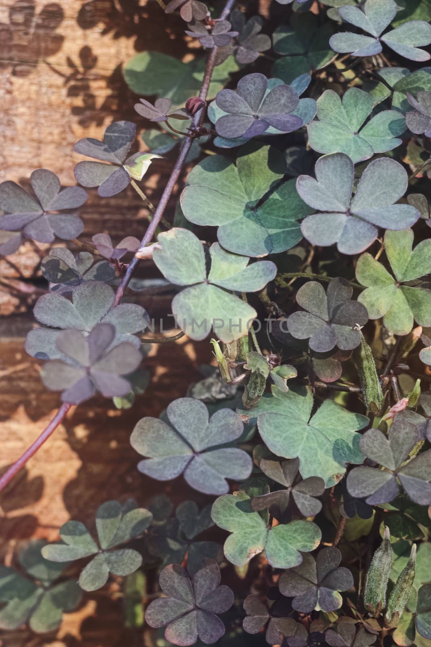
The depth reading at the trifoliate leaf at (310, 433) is 10.9 centimetres.
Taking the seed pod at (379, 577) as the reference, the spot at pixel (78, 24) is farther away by 2.6 centimetres.
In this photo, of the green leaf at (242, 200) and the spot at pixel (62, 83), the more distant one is the spot at pixel (62, 83).
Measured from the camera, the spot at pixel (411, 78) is 11.9 centimetres away.
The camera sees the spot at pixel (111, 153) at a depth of 11.6 centimetres.
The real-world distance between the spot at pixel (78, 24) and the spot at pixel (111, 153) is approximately 3.4 centimetres.
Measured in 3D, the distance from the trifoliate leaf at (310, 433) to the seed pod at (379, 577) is 2.4 centimetres.
